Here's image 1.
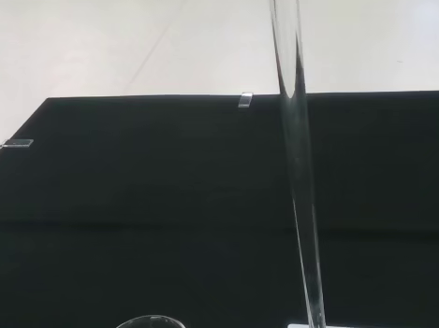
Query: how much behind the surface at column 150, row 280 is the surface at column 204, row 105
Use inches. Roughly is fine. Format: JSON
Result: {"value_in": 12}
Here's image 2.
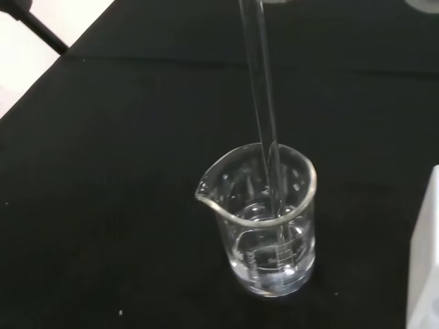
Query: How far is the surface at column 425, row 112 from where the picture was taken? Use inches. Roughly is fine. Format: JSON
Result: {"value_in": 16}
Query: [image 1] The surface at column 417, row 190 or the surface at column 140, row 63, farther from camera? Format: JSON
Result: {"value": "surface at column 140, row 63"}
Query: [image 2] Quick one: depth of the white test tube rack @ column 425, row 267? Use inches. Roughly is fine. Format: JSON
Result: {"value_in": 9}
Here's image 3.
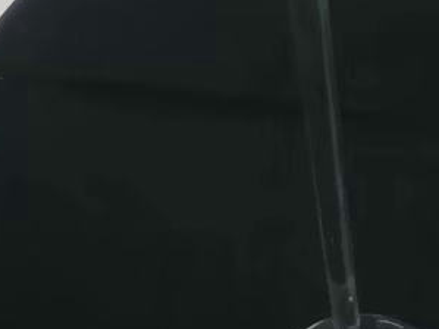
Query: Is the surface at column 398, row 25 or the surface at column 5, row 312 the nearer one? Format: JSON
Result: {"value": "surface at column 5, row 312"}
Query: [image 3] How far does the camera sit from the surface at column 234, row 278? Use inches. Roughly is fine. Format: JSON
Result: {"value_in": 19}
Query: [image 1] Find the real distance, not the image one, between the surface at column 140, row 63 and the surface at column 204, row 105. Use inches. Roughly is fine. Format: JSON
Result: {"value_in": 46}
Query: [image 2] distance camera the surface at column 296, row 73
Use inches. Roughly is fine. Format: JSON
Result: {"value_in": 19}
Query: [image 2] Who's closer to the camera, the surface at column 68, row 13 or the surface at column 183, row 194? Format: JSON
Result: {"value": "surface at column 183, row 194"}
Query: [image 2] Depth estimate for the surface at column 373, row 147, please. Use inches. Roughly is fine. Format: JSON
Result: {"value_in": 15}
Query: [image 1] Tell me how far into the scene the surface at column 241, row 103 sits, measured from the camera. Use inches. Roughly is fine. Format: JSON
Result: {"value_in": 35}
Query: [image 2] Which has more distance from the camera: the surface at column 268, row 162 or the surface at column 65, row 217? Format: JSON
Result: {"value": "surface at column 65, row 217"}
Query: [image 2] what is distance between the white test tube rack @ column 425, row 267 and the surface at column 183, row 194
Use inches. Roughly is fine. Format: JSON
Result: {"value_in": 8}
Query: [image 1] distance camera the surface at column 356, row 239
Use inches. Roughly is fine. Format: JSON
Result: {"value_in": 24}
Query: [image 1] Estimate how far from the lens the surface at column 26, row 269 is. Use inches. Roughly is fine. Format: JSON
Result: {"value_in": 25}
